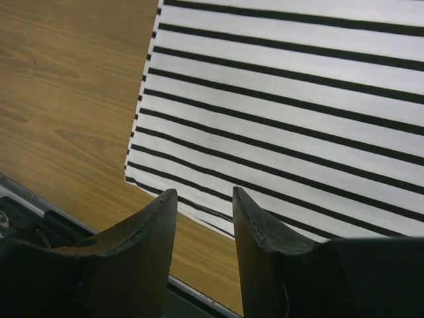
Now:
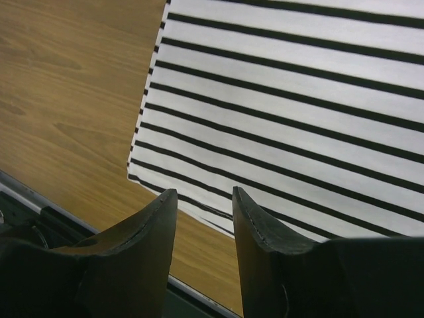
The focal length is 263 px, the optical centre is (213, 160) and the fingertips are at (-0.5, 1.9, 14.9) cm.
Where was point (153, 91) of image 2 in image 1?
[147, 97]
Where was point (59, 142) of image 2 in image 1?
[60, 147]
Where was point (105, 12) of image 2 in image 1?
[100, 24]
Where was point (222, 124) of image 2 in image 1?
[212, 126]
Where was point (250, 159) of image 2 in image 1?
[239, 160]
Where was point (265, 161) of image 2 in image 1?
[254, 162]
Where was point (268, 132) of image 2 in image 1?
[257, 134]
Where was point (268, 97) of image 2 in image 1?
[257, 100]
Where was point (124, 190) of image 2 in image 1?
[122, 192]
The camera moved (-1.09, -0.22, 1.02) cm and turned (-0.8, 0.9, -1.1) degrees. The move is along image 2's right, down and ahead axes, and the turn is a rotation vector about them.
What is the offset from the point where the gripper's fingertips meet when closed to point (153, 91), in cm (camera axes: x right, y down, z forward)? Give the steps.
Match in image 1: (147, 97)
Lens distortion: small
Corrected for the turn = (147, 97) rotated by (0.8, -0.9, 1.1) degrees = (144, 92)
Shift in x = 144 - 153 = -9 px, too small to triangulate
Depth ≈ 23.5 cm
Right of the camera = (x - centre x) · depth / focal length = (153 - 213) · 23.5 / 263 = -5.4 cm
Down from the camera = (y - centre y) · depth / focal length = (91 - 160) · 23.5 / 263 = -6.2 cm
Offset = (right, down, depth) - fingertips = (-5.4, -6.2, 23.5) - (-0.5, 1.9, 14.9) = (-4.9, -8.1, 8.6) cm
Between the fingers? no
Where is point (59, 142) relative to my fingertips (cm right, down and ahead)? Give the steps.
Match in image 1: (60, 147)
Lens distortion: small
Corrected for the turn = (60, 147) rotated by (0.8, -0.9, 1.1) degrees = (55, 140)
Shift in x = 55 - 59 = -4 px, too small to triangulate
Depth ≈ 30.4 cm
Right of the camera ≈ -18.0 cm
Down from the camera ≈ -2.2 cm
Offset = (right, down, depth) - fingertips = (-18.0, -2.2, 30.4) - (-0.5, 1.9, 14.9) = (-17.5, -4.1, 15.5) cm
Between the fingers? no
